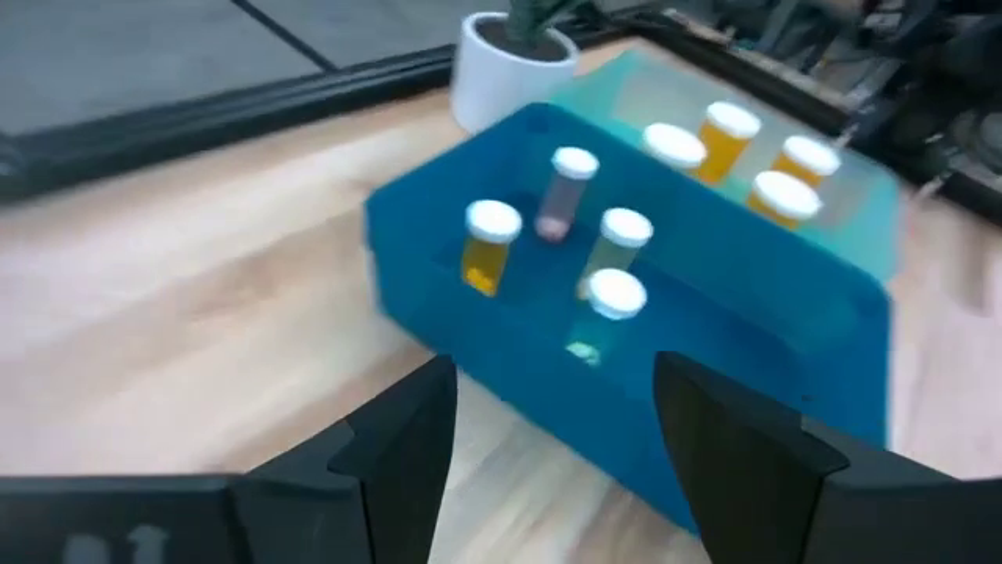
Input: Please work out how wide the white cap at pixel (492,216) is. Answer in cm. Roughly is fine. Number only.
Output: 3
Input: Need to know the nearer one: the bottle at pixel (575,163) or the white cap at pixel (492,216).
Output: white cap
